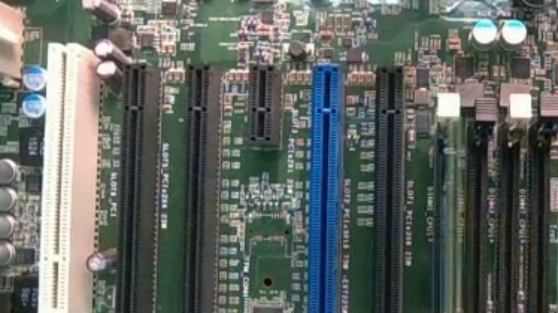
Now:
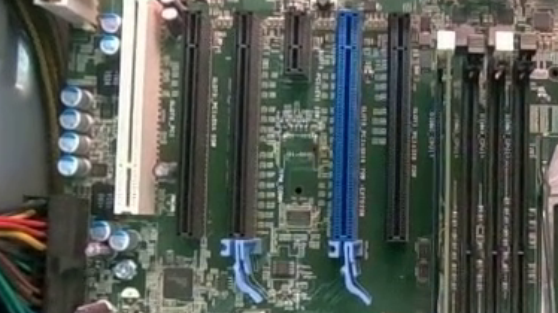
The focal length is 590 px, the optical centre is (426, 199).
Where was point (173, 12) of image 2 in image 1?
[111, 67]
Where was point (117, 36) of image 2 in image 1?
[42, 96]
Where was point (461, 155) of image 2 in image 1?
[467, 240]
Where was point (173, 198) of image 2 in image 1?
[114, 293]
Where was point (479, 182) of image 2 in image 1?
[488, 273]
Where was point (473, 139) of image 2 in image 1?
[481, 220]
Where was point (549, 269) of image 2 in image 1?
out of view
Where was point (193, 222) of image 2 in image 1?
out of view
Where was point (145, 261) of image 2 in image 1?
out of view
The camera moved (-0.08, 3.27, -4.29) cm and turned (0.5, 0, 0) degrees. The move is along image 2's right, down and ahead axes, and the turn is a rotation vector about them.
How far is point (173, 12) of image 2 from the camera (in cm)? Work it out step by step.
In image 1: (111, 67)
Lens distortion: small
Without the rotation = (111, 67) rotated by (-0.5, 0, 0) degrees = (112, 72)
Disparity in x = 112 − 173 = -61 px
Pixels from centre = 112 − 426 = -314 px
Depth = (focal length × move right − pixels from centre × move ahead) ÷ disparity = (590 × (-0.08) − (-314) × (-4.29)) ÷ (-61) = (-47.2 − 1347.06) ÷ (-61) = -1394.26 ÷ (-61) = 22.9 cm
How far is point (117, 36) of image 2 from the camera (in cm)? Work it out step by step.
In image 1: (42, 96)
Lens distortion: too large to triangulate
Depth ≈ 23.3 cm
